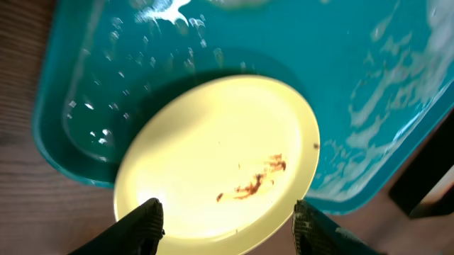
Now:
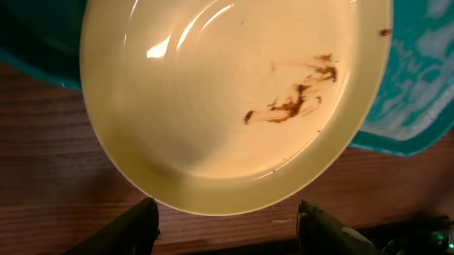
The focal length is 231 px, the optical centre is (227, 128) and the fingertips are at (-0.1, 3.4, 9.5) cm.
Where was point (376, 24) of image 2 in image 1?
[311, 138]
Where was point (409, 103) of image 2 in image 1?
[344, 176]
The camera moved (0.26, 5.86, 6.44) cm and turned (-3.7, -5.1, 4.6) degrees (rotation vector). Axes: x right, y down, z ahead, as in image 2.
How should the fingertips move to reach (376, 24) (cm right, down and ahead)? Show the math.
Same point in image 1: (311, 138)
Lens distortion: small
Without the rotation = (311, 138) rotated by (3.7, 5.1, -4.6) degrees = (335, 115)
Disparity in y = 115 - 24 = 91 px
Pixels from centre = 115 - 128 = -13 px
Depth = (focal length * move down - pixels from centre * move ahead) / disparity = (231 * 5.86 - (-13) * 6.44) / 91 = (1353.66 - (-83.72)) / 91 = 1437.38 / 91 = 15.8 cm
Right of the camera: about 10.3 cm
Down from the camera: about -7.2 cm
Offset = (right, down, depth) - fingertips = (10.3, -7.2, 15.8) - (-0.1, 3.4, 9.5) = (10.4, -10.6, 6.3) cm
If I closed now, would that point be between the fingertips? no
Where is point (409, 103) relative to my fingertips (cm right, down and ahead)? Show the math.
Same point in image 1: (344, 176)
Lens distortion: small
Without the rotation = (344, 176) rotated by (3.7, 5.1, -4.6) degrees = (373, 152)
Disparity in y = 152 - 103 = 49 px
Pixels from centre = 152 - 128 = 24 px
Depth = (focal length * move down - pixels from centre * move ahead) / disparity = (231 * 5.86 - 24 * 6.44) / 49 = (1353.66 - 154.56) / 49 = 1199.1 / 49 = 24.5 cm
Right of the camera: about 19.6 cm
Down from the camera: about -2.6 cm
Offset = (right, down, depth) - fingertips = (19.6, -2.6, 24.5) - (-0.1, 3.4, 9.5) = (19.7, -6.0, 15.0) cm
If I closed now, would that point be between the fingertips? no
